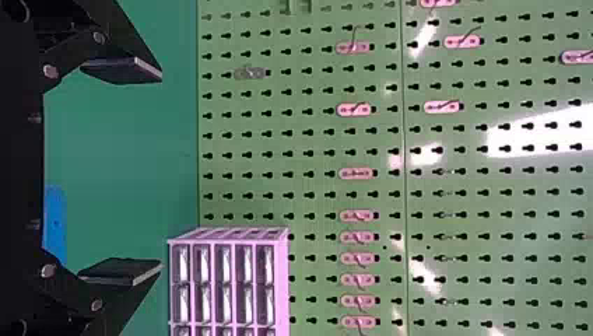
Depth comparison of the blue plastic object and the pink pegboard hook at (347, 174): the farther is the pink pegboard hook.
